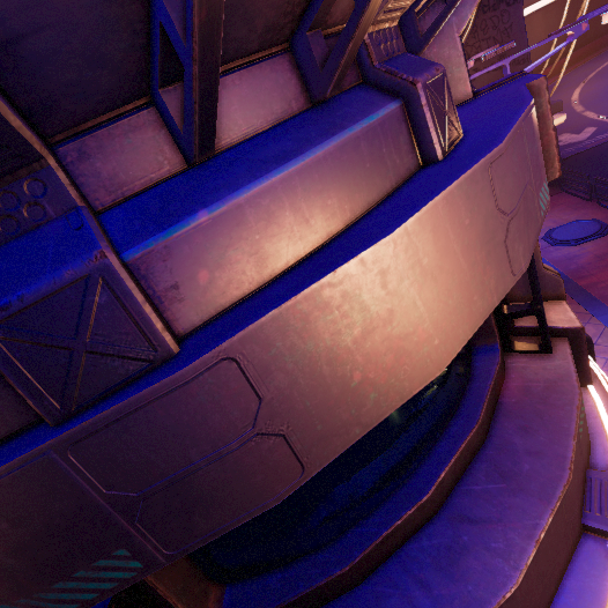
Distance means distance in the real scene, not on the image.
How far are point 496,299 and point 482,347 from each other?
1927mm

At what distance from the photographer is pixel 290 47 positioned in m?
1.55

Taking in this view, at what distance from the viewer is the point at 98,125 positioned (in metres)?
1.21

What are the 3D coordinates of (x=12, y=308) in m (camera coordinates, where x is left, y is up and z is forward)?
(0.82, -0.01, 1.01)

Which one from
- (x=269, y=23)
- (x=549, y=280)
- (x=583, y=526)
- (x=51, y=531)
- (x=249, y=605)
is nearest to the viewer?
(x=51, y=531)

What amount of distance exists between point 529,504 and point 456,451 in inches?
21.1

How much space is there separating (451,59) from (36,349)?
12.1 ft

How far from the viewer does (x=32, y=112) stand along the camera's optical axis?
3.35ft

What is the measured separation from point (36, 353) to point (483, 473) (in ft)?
9.61

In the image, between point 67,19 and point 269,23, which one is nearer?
point 67,19

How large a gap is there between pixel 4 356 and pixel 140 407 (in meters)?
0.41

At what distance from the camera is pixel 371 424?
146 cm

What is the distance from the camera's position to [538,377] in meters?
3.34

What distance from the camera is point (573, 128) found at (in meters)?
27.1

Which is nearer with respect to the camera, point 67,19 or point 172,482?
point 67,19

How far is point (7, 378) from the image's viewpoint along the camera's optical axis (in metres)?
1.06

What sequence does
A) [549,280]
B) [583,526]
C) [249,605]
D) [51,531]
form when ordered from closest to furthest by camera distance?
[51,531] → [249,605] → [583,526] → [549,280]

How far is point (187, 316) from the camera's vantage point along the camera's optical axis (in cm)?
130

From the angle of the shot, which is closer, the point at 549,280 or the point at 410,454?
the point at 410,454

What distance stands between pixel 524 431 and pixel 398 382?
2.12 meters

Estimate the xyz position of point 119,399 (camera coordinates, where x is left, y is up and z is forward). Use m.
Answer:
(0.56, -0.29, 1.10)

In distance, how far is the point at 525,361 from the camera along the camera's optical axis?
3.53 meters

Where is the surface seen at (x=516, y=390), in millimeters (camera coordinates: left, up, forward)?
(-1836, -751, 3271)
